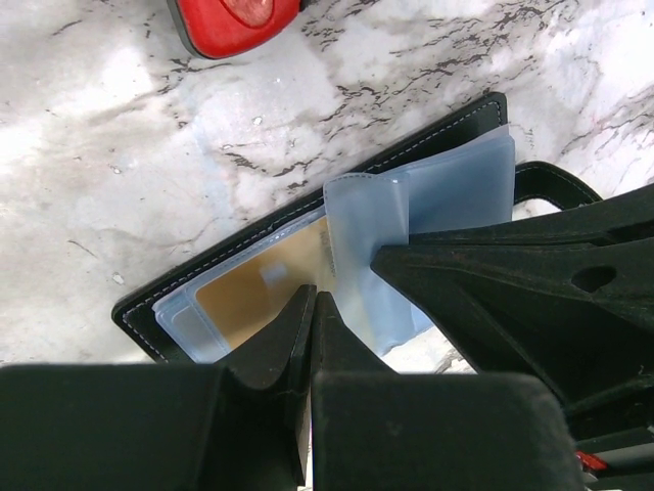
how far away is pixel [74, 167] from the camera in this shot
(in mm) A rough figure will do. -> Around 102 mm.
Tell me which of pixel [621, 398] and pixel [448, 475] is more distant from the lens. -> That's pixel [621, 398].
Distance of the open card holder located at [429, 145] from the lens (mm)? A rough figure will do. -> Somewhere near 147 mm.
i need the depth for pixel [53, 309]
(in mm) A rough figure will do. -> I'd say 119 mm.
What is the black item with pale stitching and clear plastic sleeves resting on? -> It is resting on a white and grey marbled surface.
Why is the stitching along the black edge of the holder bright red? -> It isn't red; the stitching is pale.
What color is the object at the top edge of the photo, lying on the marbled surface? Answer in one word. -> Red
